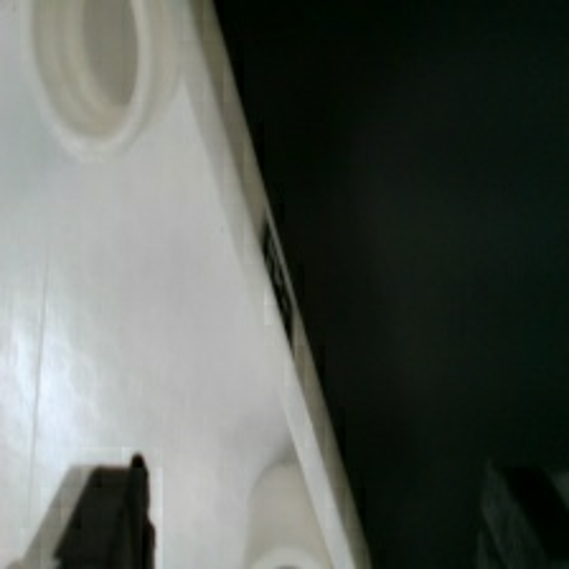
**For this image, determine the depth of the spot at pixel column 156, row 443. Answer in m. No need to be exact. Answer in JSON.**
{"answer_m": 0.15}

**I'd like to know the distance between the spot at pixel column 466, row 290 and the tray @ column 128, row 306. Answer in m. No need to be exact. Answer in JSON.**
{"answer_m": 0.12}

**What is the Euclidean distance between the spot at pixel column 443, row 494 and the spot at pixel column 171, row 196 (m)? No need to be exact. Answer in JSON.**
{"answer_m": 0.12}

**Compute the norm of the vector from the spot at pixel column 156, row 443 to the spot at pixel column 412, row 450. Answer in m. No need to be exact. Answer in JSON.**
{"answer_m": 0.10}

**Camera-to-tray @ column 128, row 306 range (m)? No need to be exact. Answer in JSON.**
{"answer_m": 0.14}

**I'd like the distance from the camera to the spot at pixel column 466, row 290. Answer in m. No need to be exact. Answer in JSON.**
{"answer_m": 0.14}

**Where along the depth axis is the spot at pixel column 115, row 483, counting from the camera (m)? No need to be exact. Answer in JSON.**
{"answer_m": 0.08}

